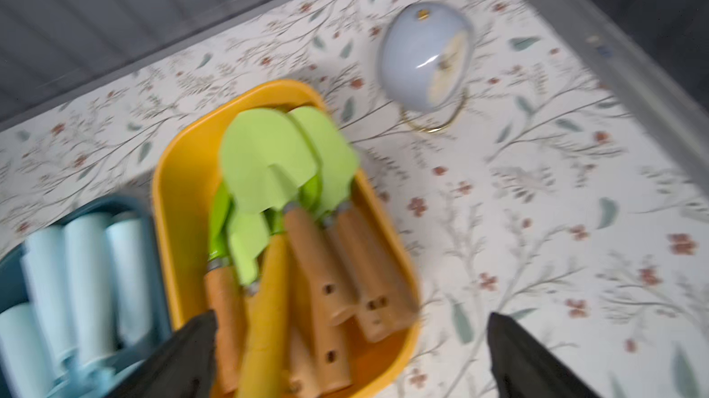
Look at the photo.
fingertip-to-pale-blue alarm clock at (426, 58) lateral offset: Right: 5 cm.
fingertip-to-yellow storage box at (168, 203) lateral offset: Left: 16 cm.
wrist image vertical delta from the tool axis to the pale-blue alarm clock at (426, 58): Up: 5 cm.
